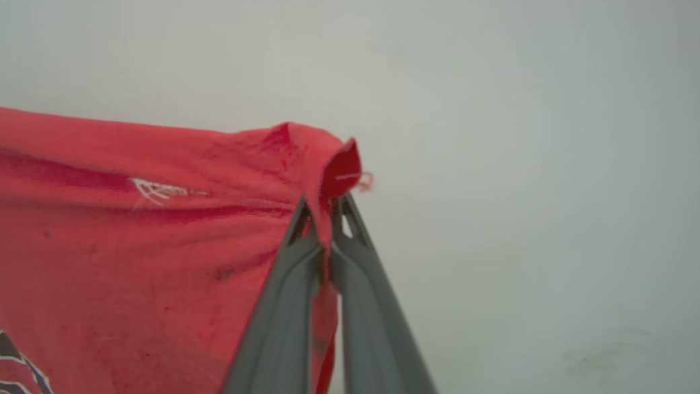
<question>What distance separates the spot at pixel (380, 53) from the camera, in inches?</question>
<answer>About 12.7 in.</answer>
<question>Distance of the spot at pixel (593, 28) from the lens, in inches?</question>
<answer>About 12.1 in.</answer>
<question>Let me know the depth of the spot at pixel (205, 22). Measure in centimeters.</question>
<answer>About 31.1 cm.</answer>
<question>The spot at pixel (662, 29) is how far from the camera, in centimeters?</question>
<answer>About 30.4 cm.</answer>
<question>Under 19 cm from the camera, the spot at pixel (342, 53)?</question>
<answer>No.</answer>
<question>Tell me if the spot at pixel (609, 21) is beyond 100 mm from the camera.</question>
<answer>Yes.</answer>
